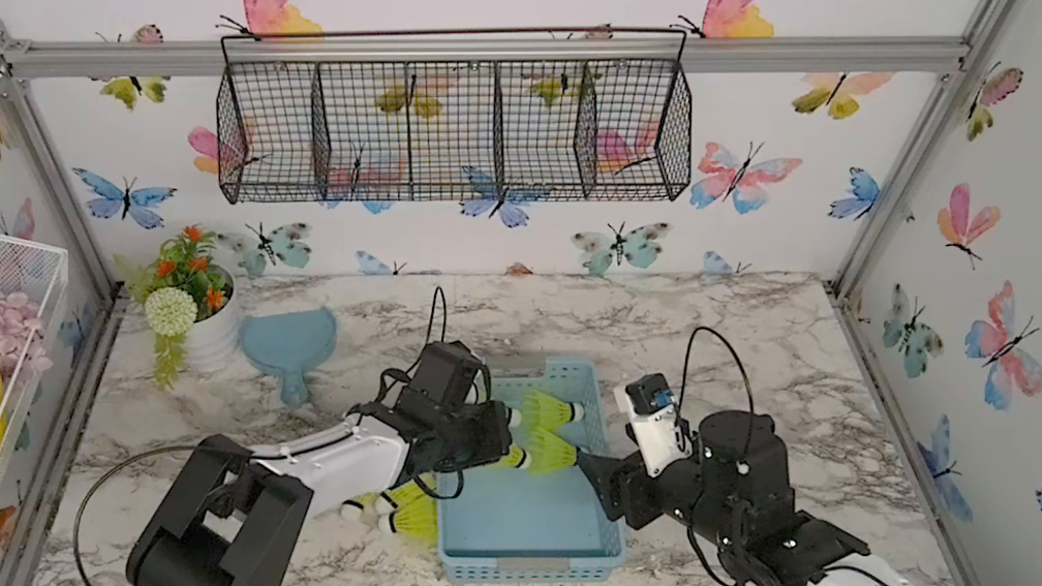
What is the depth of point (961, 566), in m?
0.989
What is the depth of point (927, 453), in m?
1.080
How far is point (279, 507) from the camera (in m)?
0.533
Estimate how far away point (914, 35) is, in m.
0.955
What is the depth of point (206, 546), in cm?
55.2
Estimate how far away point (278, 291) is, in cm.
123.3
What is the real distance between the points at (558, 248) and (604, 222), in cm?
8.3
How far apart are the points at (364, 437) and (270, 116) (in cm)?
51.4
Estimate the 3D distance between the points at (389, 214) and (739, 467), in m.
0.700
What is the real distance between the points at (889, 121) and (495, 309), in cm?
59.2
